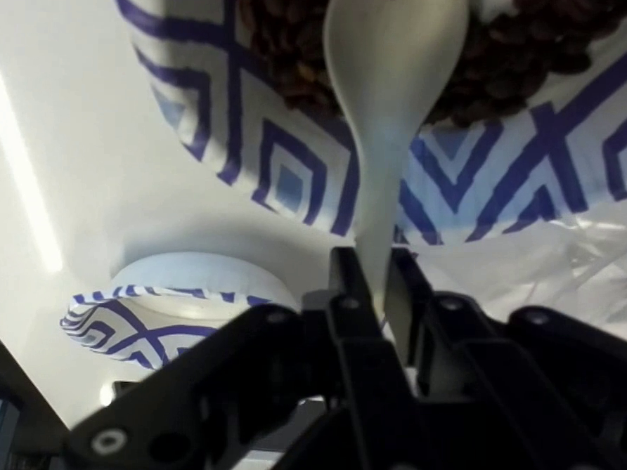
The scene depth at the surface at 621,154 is 0.148 m.
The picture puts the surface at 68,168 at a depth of 0.209 m.
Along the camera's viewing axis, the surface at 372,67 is 0.140 m out.
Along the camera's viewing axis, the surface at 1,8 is 0.143 m out.
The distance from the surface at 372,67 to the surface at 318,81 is 0.016 m.
